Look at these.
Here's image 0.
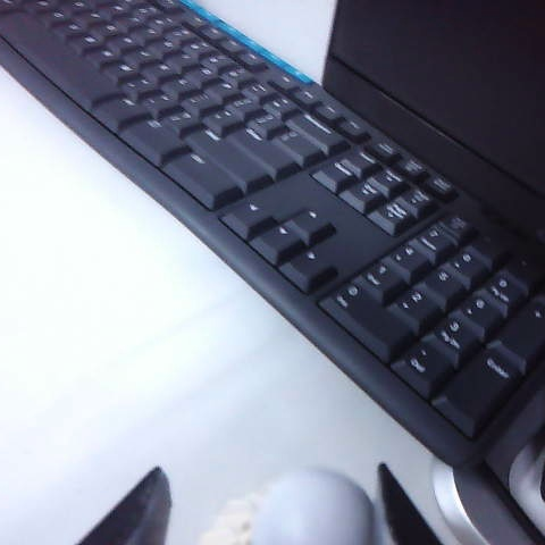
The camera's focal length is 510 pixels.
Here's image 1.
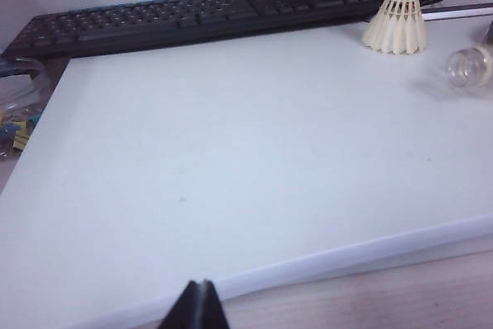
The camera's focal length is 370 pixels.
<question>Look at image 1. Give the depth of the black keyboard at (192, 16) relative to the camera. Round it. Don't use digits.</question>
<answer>forty-four centimetres</answer>
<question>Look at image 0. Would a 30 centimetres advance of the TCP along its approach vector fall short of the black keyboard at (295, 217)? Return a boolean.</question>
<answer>false</answer>
